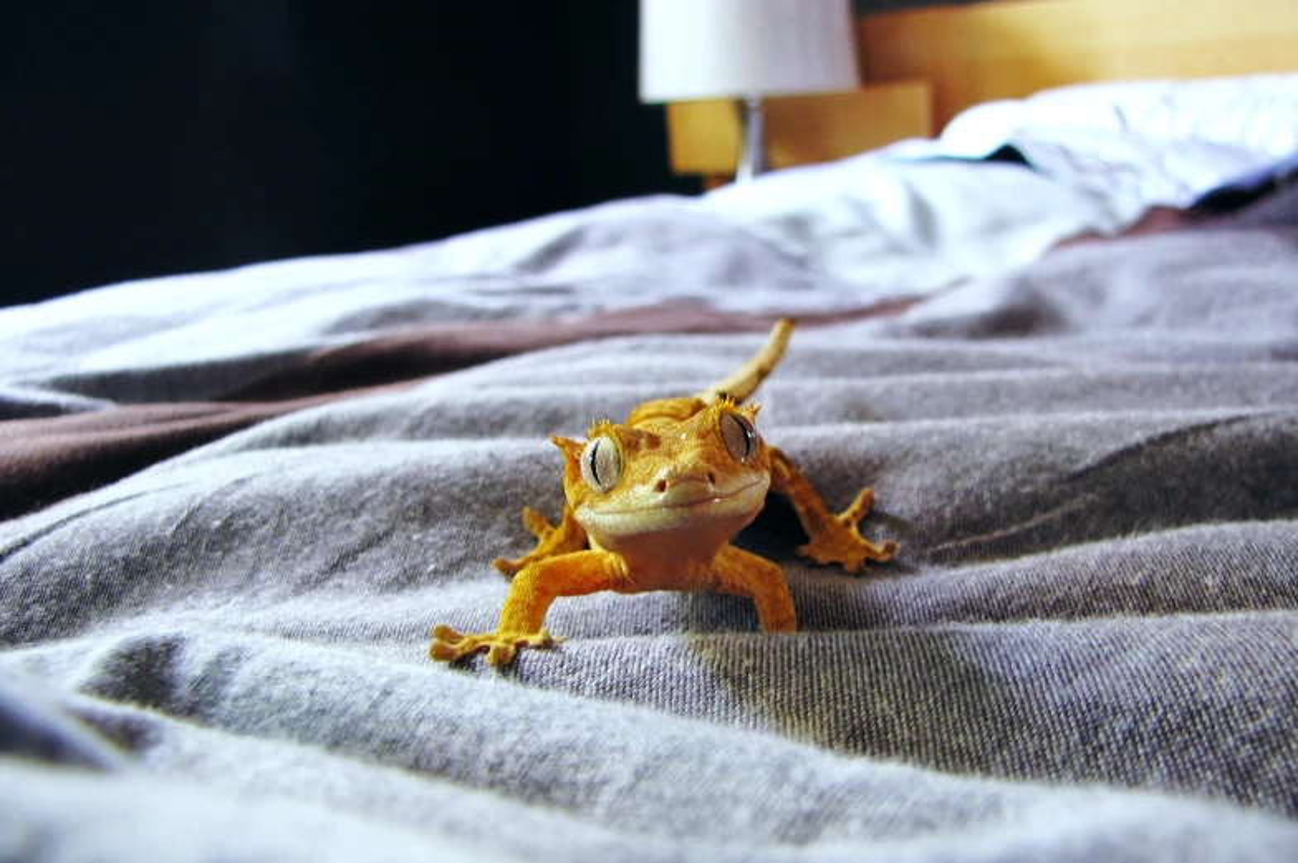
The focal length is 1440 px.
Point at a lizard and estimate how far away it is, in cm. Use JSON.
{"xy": [668, 514], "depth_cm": 16.3}
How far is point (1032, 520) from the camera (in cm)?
19.6
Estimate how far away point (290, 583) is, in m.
0.189
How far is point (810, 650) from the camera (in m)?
0.158
